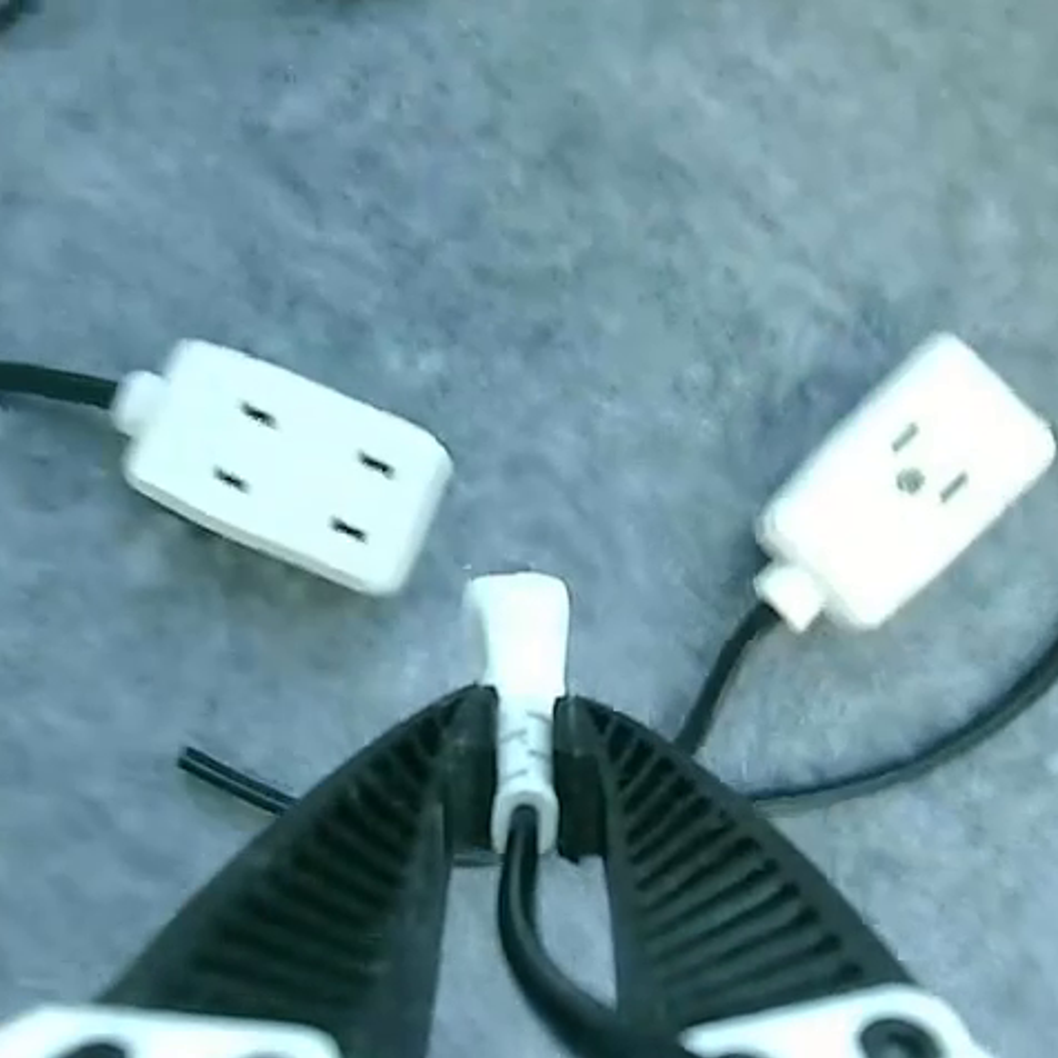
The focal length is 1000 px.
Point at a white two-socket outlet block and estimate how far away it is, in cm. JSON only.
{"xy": [285, 463], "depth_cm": 17.2}
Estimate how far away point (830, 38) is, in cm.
20.5
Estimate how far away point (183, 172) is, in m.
0.20
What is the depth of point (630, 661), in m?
0.19
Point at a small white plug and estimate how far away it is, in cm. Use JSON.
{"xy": [516, 634], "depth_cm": 13.9}
